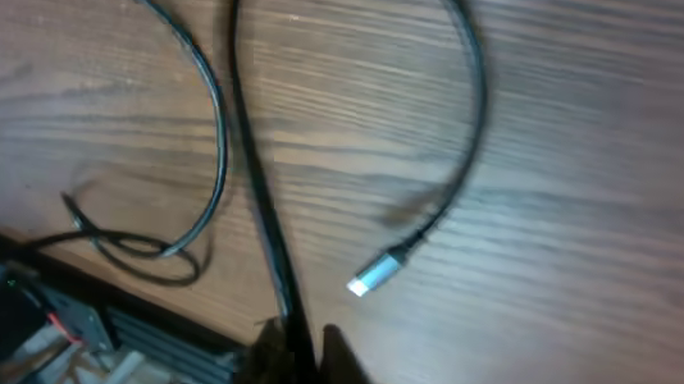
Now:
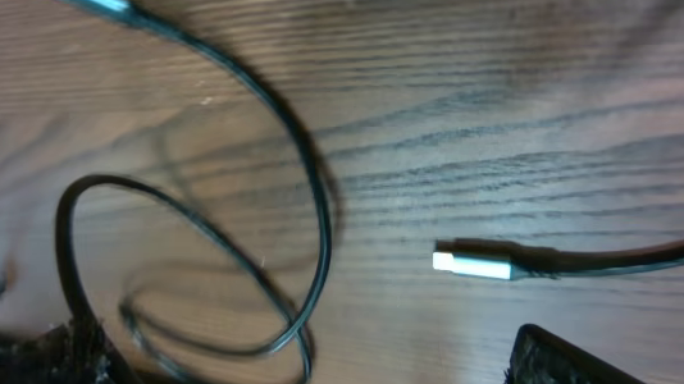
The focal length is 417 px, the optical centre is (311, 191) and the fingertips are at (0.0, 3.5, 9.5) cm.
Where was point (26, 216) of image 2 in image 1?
out of view
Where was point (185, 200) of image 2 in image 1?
[108, 145]
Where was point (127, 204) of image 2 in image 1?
[70, 137]
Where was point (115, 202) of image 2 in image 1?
[63, 134]
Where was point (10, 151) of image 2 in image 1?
out of view
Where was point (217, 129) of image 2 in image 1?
[135, 103]
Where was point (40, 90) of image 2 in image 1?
[14, 42]
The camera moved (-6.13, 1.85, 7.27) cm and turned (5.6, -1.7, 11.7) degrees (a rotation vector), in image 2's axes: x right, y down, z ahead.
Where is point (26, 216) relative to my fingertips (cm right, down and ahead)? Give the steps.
Same point in image 1: out of view, so can't triangulate
Depth: about 25.7 cm
Right of the camera: about -17.8 cm
Down from the camera: about 1.6 cm
Offset = (right, down, depth) - fingertips = (-17.8, 1.6, 25.7) - (0.0, 3.5, 9.5) = (-17.8, -1.9, 16.2) cm
Is that point where the fingertips would close? no
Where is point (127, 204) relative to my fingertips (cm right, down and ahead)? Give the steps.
Same point in image 1: (70, 137)
Lens distortion: small
Corrected for the turn = (70, 137) rotated by (-5.6, 1.7, -11.7) degrees = (85, 226)
Parallax in x = 85 - 127 = -42 px
Pixels from centre = 85 - 311 = -226 px
Depth = (focal length * move right - pixels from centre * move ahead) / parallax = (417 * (-6.13) - (-226) * 7.27) / (-42) = (-2556.21 - (-1643.02)) / (-42) = -913.19 / (-42) = 21.7 cm
Right of the camera = (x - centre x) * depth / focal length = (127 - 311) * 21.7 / 417 = -9.6 cm
Down from the camera = (y - centre y) * depth / focal length = (204 - 191) * 21.7 / 417 = 0.7 cm
Offset = (right, down, depth) - fingertips = (-9.6, 0.7, 21.7) - (0.0, 3.5, 9.5) = (-9.6, -2.8, 12.2) cm
Is that point where the fingertips would close? no
